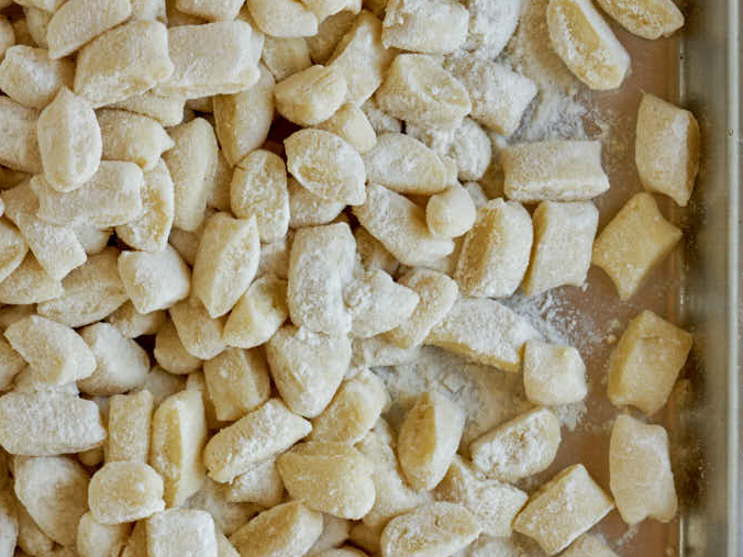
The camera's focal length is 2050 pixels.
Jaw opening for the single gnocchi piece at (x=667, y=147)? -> 15 millimeters
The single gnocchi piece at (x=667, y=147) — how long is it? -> 25 millimeters
